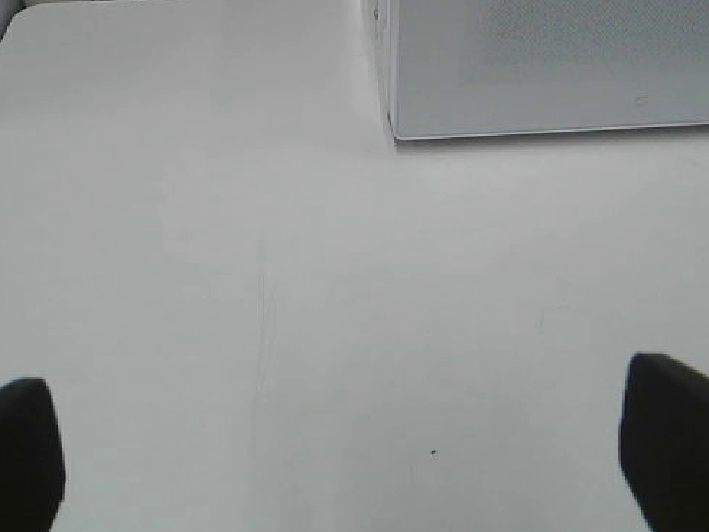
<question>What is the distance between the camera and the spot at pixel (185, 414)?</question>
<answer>16.5 inches</answer>
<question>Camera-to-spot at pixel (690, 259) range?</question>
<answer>19.0 inches</answer>
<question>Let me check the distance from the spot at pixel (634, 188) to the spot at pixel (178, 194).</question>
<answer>13.2 inches</answer>
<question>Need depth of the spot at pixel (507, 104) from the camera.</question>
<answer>20.4 inches</answer>
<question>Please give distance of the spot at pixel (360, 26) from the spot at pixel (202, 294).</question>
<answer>12.7 inches</answer>
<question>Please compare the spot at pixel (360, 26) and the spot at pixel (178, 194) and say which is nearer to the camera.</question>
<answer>The spot at pixel (178, 194)</answer>
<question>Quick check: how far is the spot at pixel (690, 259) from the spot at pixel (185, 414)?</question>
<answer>13.4 inches</answer>
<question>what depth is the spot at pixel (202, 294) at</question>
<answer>18.6 inches</answer>
